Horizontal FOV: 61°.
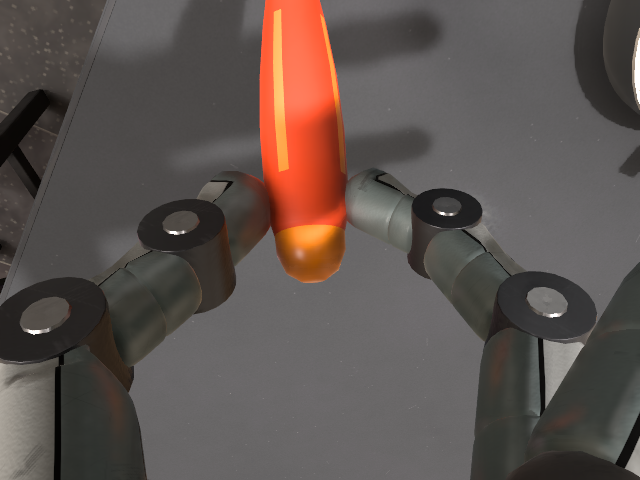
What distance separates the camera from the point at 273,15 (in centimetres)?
12.5

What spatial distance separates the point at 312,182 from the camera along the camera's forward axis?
0.365 ft

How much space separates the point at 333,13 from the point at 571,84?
0.093 meters

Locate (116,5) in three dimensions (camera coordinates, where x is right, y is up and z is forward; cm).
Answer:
(-6.5, 7.5, 17.3)

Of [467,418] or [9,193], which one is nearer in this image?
[467,418]

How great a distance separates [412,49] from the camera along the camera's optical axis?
189 mm

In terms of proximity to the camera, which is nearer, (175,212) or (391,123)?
(175,212)

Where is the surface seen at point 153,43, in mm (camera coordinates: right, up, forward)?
(-55, 65, 181)

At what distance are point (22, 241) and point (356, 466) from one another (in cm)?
23.7

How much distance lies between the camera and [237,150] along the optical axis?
0.207m

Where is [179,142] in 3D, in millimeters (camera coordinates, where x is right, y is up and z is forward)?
(-52, 36, 203)

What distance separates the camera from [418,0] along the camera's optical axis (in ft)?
0.590

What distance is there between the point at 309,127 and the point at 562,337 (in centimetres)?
6.4

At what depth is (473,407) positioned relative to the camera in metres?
0.318

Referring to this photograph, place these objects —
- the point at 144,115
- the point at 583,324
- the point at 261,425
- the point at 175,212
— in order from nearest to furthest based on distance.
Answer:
the point at 583,324 < the point at 175,212 < the point at 144,115 < the point at 261,425

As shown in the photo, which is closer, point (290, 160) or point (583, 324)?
point (583, 324)

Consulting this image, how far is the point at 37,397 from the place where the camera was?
0.071 meters

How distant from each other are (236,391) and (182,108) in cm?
16.0

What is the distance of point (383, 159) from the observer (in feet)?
0.703

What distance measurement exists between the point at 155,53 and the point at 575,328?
15.8 cm

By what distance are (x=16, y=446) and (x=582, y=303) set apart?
0.081 metres

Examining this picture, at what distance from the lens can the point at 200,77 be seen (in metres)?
0.189

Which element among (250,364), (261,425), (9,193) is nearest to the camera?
(250,364)
